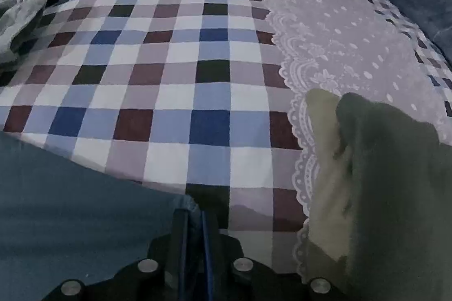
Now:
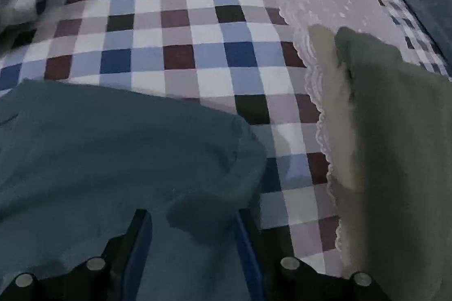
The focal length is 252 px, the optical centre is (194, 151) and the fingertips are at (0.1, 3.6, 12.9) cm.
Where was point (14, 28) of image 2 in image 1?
out of view
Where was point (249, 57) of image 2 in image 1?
[220, 132]
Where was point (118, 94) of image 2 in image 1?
[55, 161]
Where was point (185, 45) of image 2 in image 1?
[146, 109]
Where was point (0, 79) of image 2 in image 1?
out of view
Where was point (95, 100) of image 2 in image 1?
[32, 163]
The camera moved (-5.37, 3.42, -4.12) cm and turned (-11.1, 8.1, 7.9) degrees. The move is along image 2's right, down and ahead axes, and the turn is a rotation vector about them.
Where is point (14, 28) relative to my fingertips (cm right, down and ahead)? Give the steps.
Same point in image 1: out of view, so can't triangulate
Depth by eye ≈ 18.5 cm
Right of the camera ≈ -18.4 cm
Down from the camera ≈ -12.6 cm
Offset = (right, down, depth) - fingertips = (-18.4, -12.6, 18.5) - (0.1, 3.6, 12.9) = (-18.5, -16.2, 5.6) cm
Between the fingers? no
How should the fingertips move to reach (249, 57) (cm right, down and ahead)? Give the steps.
Same point in image 1: (220, 132)
Lens distortion: small
With the camera's turn undone = (220, 132) rotated by (11.1, -8.1, -7.9) degrees = (178, 81)
Disparity in x = 178 - 249 = -71 px
Pixels from centre = 178 - 194 = -16 px
Depth = (focal length · move right - pixels from centre · move ahead) / disparity = (252 · (-5.37) - (-16) · (-4.12)) / (-71) = (-1353.24 - 65.92) / (-71) = -1419.16 / (-71) = 20.0 cm
Right of the camera ≈ 4.6 cm
Down from the camera ≈ -7.9 cm
Offset = (right, down, depth) - fingertips = (4.6, -7.9, 20.0) - (0.1, 3.6, 12.9) = (4.5, -11.5, 7.1) cm
Between the fingers? no
